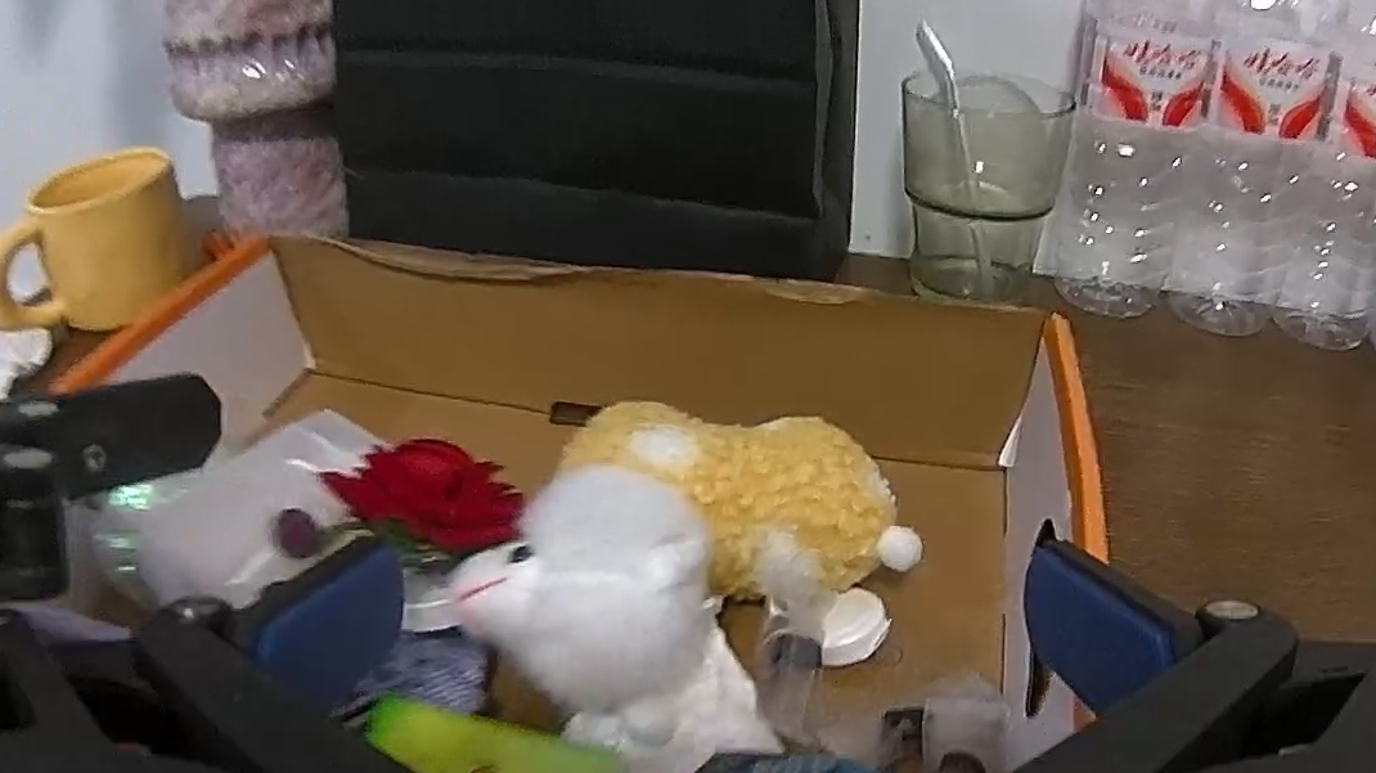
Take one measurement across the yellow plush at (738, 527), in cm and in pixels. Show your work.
True size ≈ 5.2 cm
Edges: (732, 597), (748, 427)
Size in the image = sqrt((748 - 732)^2 + (597 - 427)^2) = 171 px
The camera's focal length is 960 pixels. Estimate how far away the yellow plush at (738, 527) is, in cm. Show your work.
Distance from the camera = focal length * true size / size in the image = 960 * 5.2 / 171 = 29.2 cm
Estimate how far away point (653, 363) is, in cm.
37.2
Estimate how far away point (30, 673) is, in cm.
6.4
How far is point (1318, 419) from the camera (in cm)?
38.6
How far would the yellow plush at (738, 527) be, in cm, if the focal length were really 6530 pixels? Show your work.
Distance from the camera = focal length * true size / size in the image = 6530 * 5.2 / 171 = 198.6 cm
